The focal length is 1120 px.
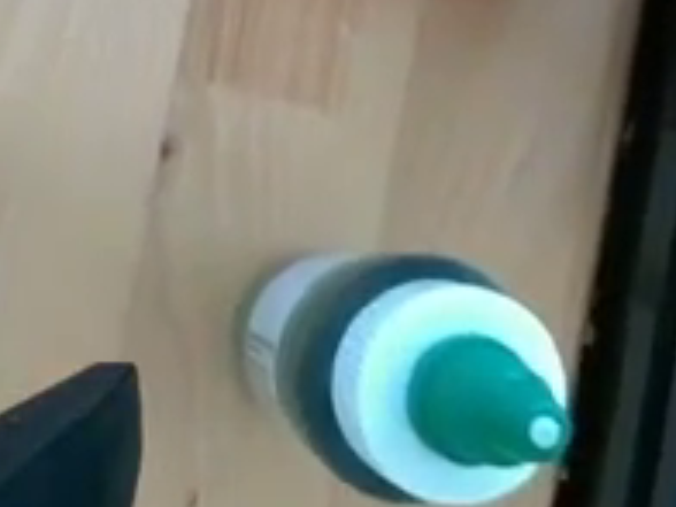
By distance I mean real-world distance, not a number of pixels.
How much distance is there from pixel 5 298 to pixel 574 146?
0.123 m

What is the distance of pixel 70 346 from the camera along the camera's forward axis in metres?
0.220

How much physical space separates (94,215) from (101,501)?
5.11 inches

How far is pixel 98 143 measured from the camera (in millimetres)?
221

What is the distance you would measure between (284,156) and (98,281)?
0.146 ft

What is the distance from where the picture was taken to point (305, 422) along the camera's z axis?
0.157m

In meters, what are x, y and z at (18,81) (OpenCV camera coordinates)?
(-0.062, -0.034, 0.217)

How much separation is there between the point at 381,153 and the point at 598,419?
76 millimetres

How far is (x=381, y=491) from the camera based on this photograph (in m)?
0.147

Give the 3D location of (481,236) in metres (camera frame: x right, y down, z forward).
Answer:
(0.031, -0.004, 0.238)

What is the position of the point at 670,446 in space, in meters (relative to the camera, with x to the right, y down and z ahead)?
(0.073, 0.042, 0.245)

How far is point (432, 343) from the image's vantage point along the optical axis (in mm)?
136

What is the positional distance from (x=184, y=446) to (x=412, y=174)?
0.238 feet

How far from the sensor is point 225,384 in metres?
0.226

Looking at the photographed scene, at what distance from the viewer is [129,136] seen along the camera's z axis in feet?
0.728

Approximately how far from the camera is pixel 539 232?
0.792 feet

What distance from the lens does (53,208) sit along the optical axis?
21.9cm

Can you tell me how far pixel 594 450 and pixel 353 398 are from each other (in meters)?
0.121
